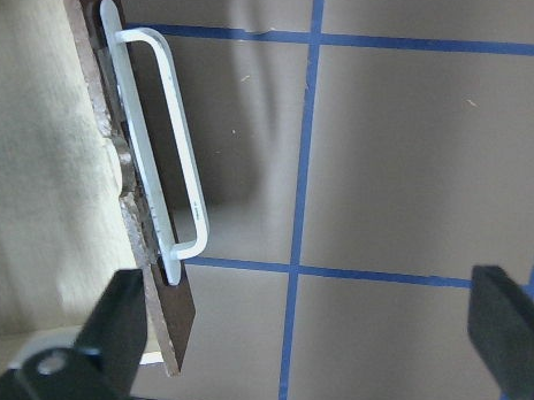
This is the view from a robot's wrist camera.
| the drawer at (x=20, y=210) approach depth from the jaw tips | 24cm |
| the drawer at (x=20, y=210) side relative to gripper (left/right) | left |
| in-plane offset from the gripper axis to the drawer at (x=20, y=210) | 21cm left; 6cm down |
